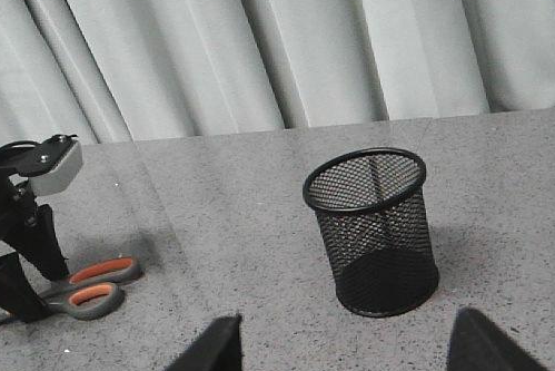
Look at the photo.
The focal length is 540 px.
forward fingertip travel left to the whole scissors at pixel column 86, row 295 (m): 0.335
the whole scissors at pixel column 86, row 295 horizontal side vs hand: left
